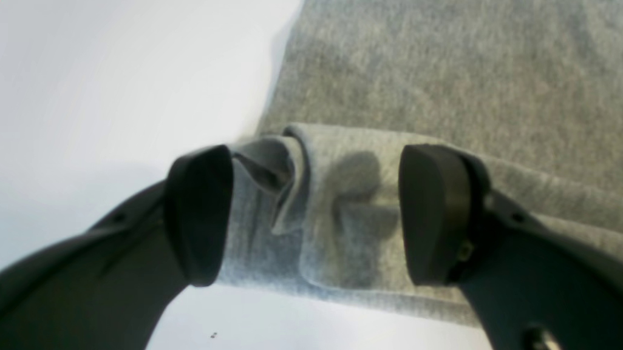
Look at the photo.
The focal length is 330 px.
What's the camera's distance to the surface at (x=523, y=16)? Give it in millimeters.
Looks like 176 mm.
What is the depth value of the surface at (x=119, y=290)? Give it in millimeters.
Roughly 68 mm from the viewpoint.
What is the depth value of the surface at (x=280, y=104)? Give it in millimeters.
I'd estimate 181 mm.
